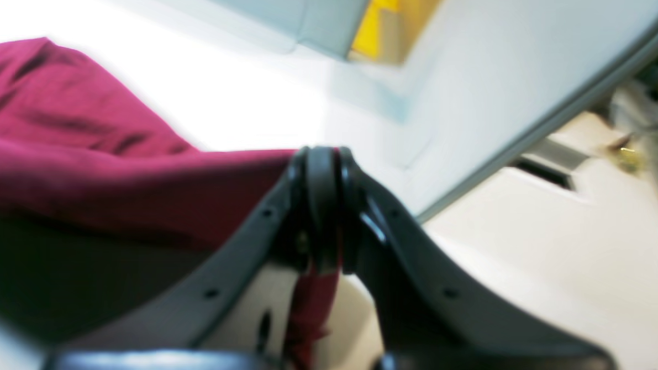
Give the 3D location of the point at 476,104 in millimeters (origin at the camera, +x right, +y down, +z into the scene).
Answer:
(189, -103, 385)

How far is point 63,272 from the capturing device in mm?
257

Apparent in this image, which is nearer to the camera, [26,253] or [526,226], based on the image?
[26,253]

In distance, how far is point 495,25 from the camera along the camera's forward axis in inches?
15.35

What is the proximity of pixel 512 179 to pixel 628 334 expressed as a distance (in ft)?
1.024

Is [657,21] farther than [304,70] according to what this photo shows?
No

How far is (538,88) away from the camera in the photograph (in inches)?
11.72

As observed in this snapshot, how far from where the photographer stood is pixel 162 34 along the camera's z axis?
497mm

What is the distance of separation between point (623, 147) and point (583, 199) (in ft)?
1.100

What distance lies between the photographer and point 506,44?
1.182 feet

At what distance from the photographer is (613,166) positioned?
0.818 metres

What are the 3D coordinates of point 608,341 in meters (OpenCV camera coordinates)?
(0.436, 0.243, 0.453)

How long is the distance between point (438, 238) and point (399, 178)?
0.119 meters

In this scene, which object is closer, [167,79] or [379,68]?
[167,79]

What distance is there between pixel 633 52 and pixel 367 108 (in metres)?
0.398

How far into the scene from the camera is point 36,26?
41.7 centimetres

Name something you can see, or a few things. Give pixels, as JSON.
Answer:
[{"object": "t-shirt", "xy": [80, 157]}]

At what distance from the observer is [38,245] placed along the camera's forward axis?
26.2 centimetres
